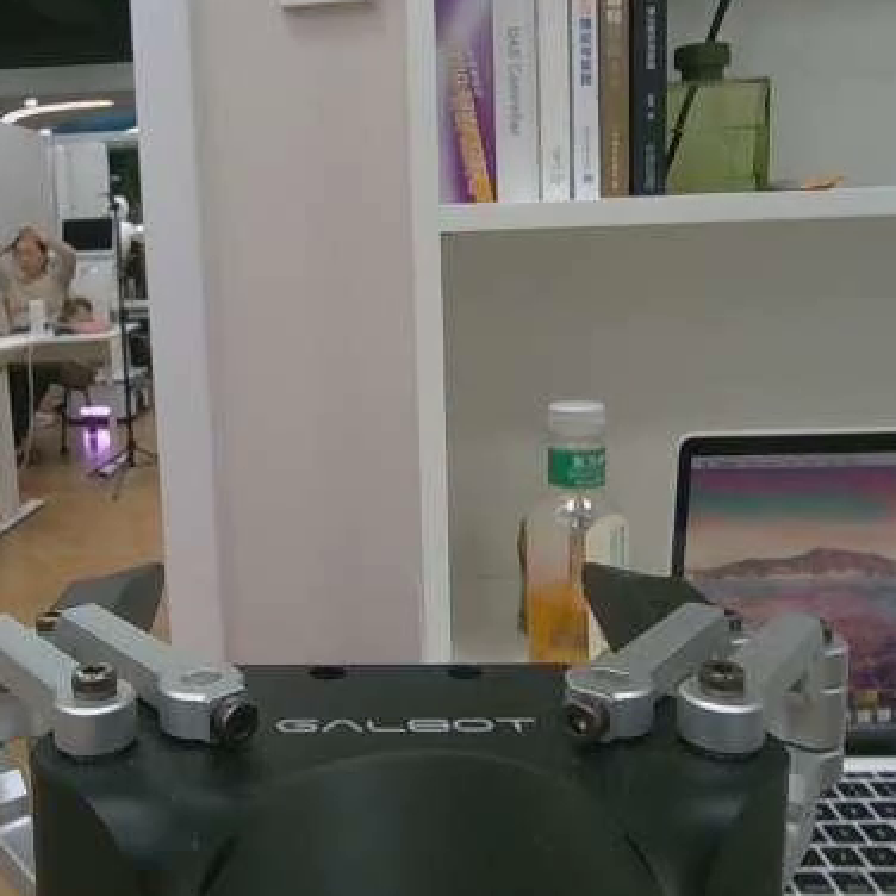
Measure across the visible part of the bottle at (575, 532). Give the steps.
Actual span ≈ 7.0 cm
Endpoints: (525, 532), (625, 532)
Apparent span = 625 - 525 = 100 px
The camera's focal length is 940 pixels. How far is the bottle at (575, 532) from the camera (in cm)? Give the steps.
Distance from the camera = focal length * actual span / apparent span = 940 * 7.0 / 100 = 65.8 cm
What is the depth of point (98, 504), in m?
3.827
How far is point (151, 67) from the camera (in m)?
0.860
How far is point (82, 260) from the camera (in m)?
4.670
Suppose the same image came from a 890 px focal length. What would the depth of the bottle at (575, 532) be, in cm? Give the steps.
Distance from the camera = focal length * actual span / apparent span = 890 * 7.0 / 100 = 62.3 cm
